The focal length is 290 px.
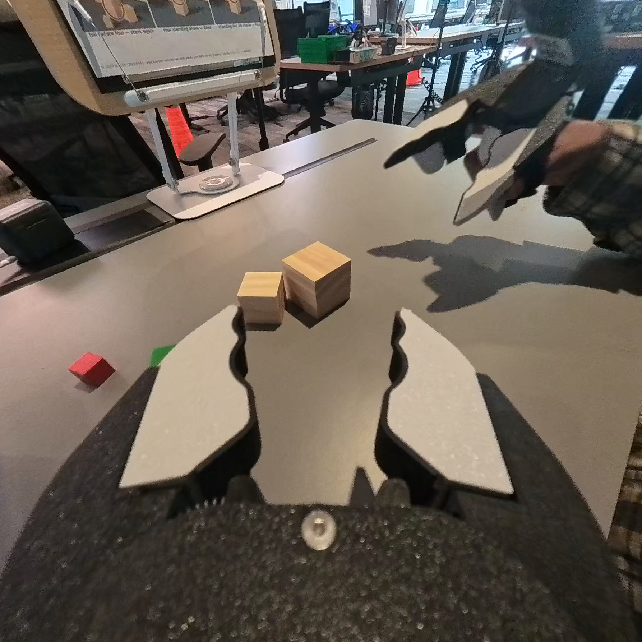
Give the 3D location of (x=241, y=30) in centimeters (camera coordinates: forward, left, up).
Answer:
(45.1, 11.9, 43.4)

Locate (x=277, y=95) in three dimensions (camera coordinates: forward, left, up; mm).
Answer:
(4778, 684, 3602)

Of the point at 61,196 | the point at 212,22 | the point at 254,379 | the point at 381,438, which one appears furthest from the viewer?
the point at 61,196

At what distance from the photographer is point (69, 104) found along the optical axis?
2.171 ft

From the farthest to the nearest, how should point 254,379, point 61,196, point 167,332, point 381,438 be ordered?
point 61,196 > point 167,332 > point 254,379 > point 381,438

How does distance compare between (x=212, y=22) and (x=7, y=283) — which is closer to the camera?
(x=7, y=283)

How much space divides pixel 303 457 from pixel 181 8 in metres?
0.565

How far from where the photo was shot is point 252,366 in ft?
0.876

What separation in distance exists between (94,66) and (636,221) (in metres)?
0.610

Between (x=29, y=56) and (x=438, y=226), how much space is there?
84.2 centimetres

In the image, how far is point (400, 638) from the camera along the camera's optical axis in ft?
0.122

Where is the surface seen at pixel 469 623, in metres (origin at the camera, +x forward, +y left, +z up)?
(0.039, -0.021, -0.042)

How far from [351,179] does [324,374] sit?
44.6 centimetres

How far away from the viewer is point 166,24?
38.7 cm

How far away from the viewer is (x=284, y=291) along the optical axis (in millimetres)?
324

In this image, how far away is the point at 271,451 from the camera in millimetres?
212

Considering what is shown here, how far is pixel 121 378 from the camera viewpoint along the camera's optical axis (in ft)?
0.871

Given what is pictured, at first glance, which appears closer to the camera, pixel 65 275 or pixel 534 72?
pixel 534 72

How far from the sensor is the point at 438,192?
1.668 ft

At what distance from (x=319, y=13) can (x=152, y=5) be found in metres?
4.652

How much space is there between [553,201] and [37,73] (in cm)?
93.9

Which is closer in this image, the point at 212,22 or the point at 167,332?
the point at 167,332

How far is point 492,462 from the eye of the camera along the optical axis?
0.063m
